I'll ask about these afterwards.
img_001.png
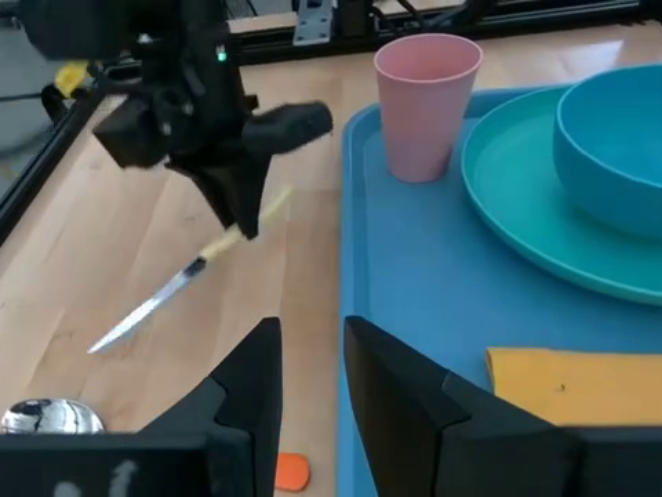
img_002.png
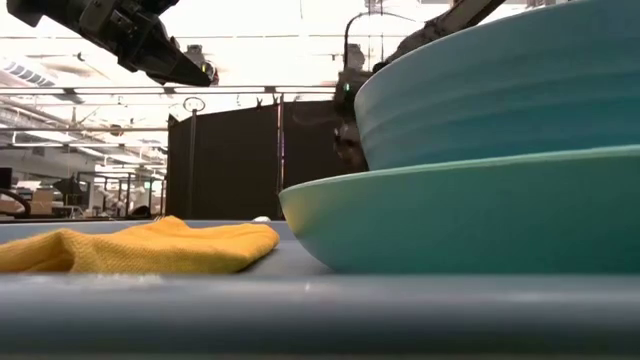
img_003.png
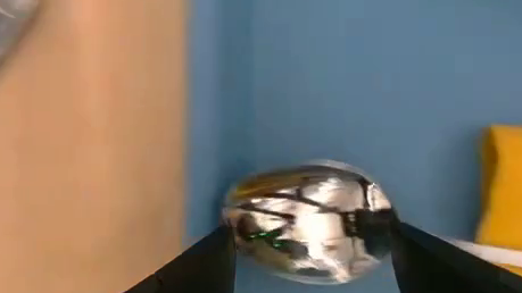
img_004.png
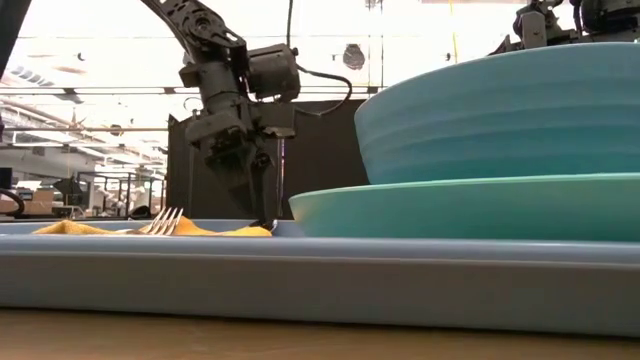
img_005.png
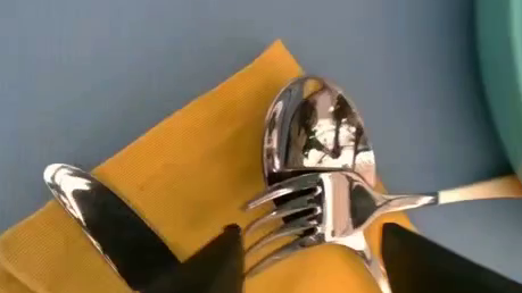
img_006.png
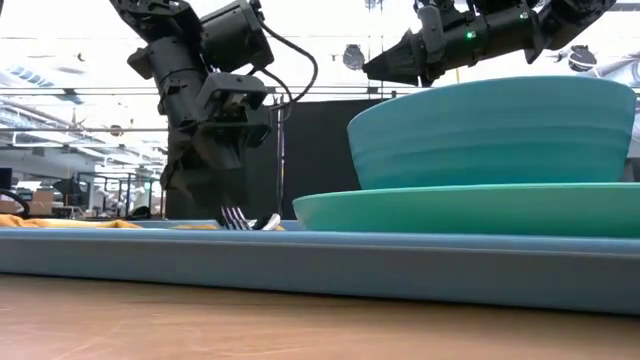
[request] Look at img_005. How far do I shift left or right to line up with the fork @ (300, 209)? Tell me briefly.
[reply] Close to 2 millimetres left.
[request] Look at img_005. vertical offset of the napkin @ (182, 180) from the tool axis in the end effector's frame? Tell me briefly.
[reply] It's 13 millimetres up.
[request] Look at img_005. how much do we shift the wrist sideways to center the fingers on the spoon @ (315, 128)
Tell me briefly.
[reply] About 2 millimetres right, I think.
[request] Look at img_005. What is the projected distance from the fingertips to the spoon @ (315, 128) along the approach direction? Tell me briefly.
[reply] Something like 16 millimetres.
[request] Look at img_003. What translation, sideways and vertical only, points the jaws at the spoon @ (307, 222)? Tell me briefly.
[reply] Adjust 0 millimetres left and 2 millimetres up.
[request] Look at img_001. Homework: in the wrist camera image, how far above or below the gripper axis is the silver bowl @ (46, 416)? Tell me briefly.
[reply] That's 152 millimetres down, gripper frame.
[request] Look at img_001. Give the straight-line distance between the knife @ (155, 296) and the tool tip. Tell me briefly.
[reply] 306 millimetres from the fingertips.
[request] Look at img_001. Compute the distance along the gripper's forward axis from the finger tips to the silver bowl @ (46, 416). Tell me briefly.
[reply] 150 millimetres.
